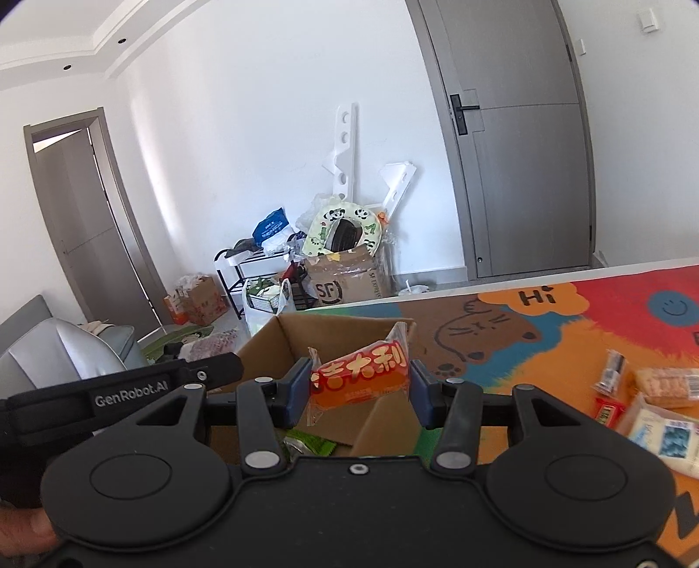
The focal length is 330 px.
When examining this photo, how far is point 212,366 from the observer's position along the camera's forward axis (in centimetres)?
14.2

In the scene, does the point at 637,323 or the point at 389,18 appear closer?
the point at 637,323

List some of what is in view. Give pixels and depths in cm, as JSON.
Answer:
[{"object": "colourful mat", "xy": [546, 332], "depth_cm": 34.3}]

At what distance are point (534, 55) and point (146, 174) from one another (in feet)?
9.31

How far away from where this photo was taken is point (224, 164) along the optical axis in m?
1.93

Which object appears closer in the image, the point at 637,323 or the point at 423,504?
the point at 423,504

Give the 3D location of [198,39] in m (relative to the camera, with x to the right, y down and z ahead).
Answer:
(-1.081, -1.675, 1.516)

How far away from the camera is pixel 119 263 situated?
2133 millimetres

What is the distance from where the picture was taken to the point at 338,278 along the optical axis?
1.76m

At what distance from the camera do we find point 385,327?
27.9 centimetres

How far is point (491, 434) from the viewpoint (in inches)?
9.70

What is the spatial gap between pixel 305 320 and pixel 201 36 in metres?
2.32

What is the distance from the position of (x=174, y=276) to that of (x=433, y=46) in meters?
2.56

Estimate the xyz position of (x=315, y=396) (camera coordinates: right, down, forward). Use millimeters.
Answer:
(-17, 42, 121)

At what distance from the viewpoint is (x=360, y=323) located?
29.0 centimetres

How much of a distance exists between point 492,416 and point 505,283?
16.87 inches

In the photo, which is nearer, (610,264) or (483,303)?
(483,303)

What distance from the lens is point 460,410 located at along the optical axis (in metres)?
0.08
